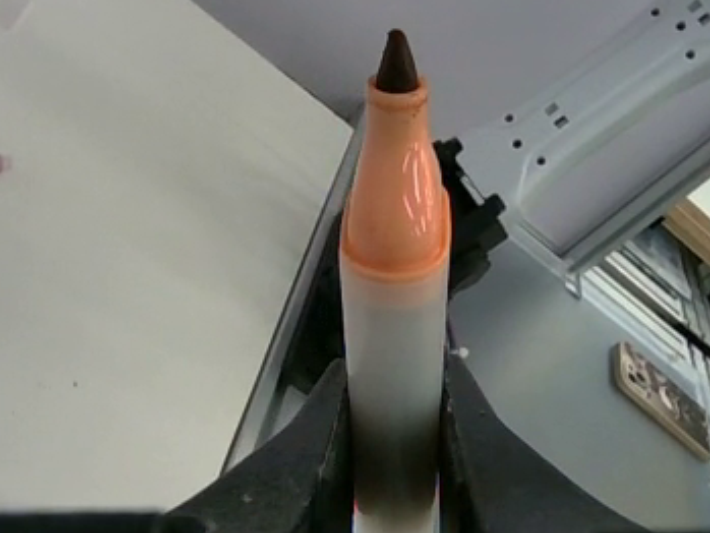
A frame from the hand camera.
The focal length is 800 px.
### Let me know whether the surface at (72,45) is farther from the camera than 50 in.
No

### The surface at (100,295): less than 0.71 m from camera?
Yes

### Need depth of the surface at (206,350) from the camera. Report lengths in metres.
About 0.496 m.

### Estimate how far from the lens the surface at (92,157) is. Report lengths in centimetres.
It's roughly 53.3 cm from the lens.

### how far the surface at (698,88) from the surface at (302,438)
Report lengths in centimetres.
I get 76.1 cm.

